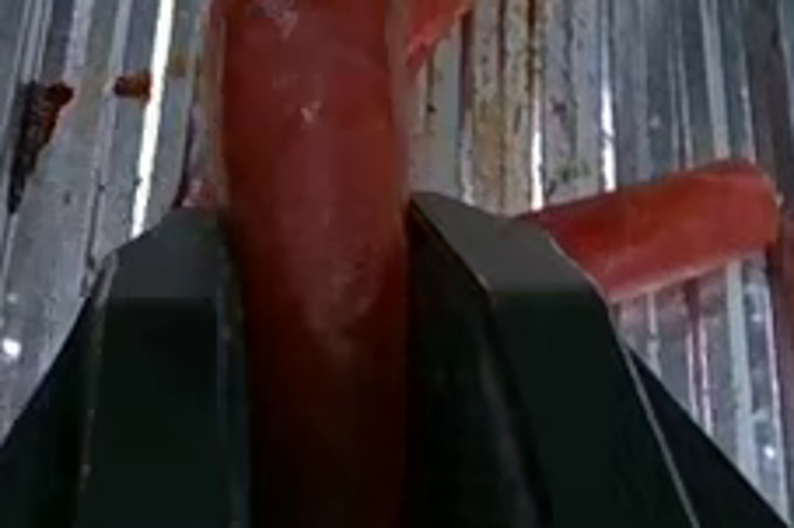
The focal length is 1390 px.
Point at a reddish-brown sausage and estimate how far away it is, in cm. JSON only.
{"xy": [641, 236], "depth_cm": 19.8}
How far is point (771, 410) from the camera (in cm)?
20.2
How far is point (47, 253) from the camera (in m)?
0.185
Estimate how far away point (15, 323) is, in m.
0.180
